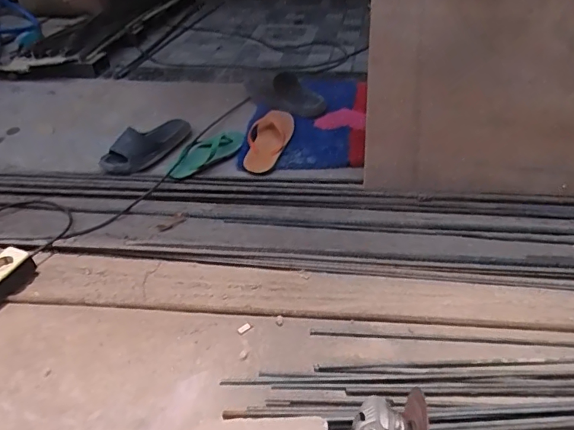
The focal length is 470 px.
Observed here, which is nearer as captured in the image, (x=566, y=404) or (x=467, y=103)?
(x=566, y=404)

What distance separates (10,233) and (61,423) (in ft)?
1.78

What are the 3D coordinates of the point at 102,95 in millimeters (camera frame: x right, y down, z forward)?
(-603, -390, 1538)

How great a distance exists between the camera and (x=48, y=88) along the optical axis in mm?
1662

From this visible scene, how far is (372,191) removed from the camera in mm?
1091

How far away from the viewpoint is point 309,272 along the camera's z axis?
888 millimetres

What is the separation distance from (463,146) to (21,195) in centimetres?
108.5

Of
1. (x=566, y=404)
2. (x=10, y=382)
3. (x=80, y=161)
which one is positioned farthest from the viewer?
(x=80, y=161)

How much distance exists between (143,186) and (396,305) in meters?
0.69

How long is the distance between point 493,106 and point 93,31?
143.5 centimetres

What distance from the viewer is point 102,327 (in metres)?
0.82

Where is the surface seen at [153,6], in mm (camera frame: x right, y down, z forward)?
(-620, -967, 2185)

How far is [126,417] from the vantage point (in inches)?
27.14

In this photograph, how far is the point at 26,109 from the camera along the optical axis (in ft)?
5.08

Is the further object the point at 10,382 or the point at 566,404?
the point at 10,382

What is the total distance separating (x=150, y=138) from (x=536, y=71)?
95.3 cm

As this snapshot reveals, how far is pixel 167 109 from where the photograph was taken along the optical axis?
1.46m

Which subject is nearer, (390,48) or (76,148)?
(390,48)

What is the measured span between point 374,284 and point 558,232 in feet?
1.35

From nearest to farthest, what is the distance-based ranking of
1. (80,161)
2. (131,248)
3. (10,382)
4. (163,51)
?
(10,382)
(131,248)
(80,161)
(163,51)

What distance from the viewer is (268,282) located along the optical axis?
0.88m

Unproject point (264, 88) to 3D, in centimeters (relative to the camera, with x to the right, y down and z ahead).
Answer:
(-6.9, -39.5, 147.0)

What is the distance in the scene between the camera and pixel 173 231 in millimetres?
1013
